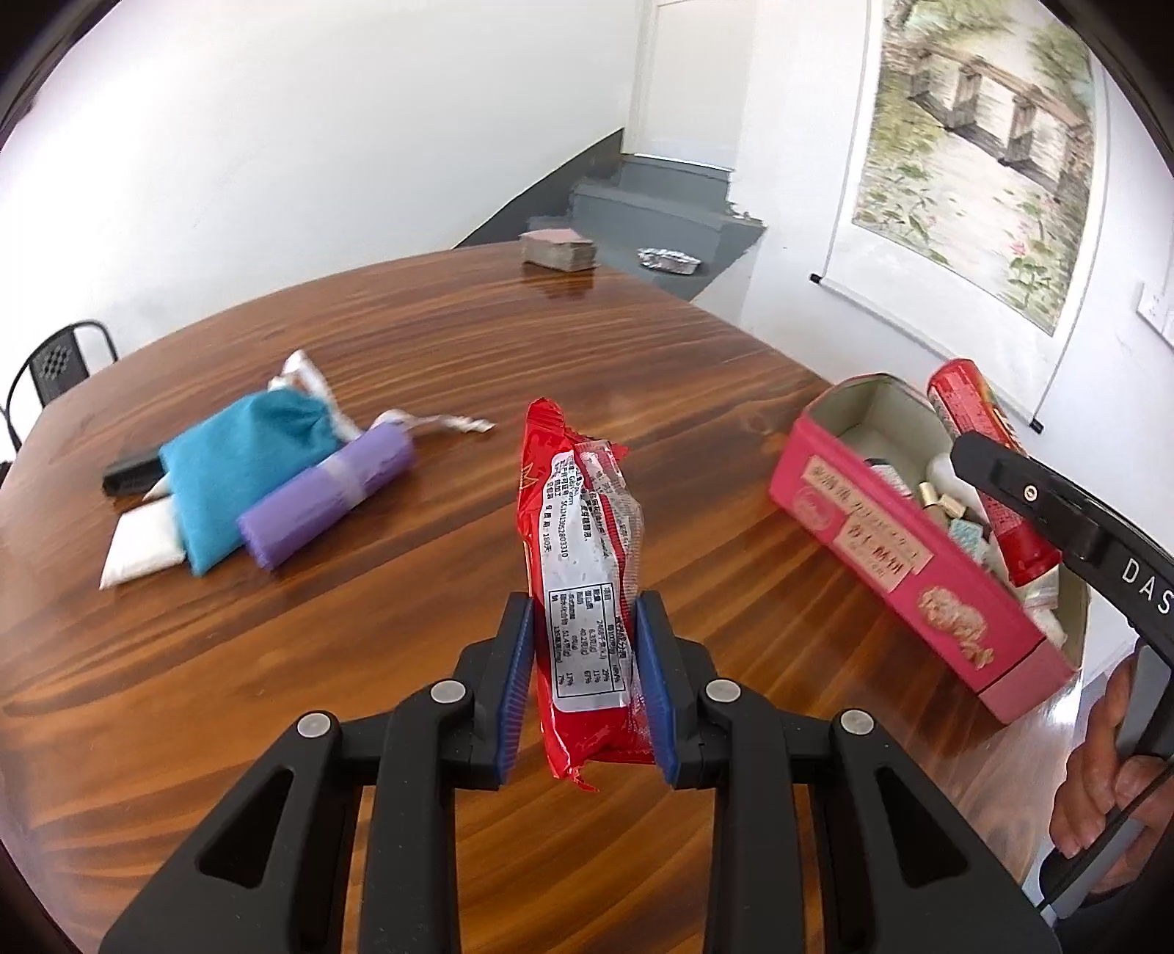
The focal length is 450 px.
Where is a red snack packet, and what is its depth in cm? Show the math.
Pixel: (580, 525)
Edges: (534, 596), (638, 584)
Span in the image = √((638 − 534)² + (596 − 584)²) = 105 px
Actual span ≈ 2.7 cm
Distance = focal length × actual span / span in the image = 450 × 2.7 / 105 = 11.6 cm
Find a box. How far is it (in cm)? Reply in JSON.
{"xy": [825, 485], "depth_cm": 23.2}
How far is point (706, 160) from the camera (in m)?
1.370
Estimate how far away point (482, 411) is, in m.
0.321
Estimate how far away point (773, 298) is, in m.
1.310
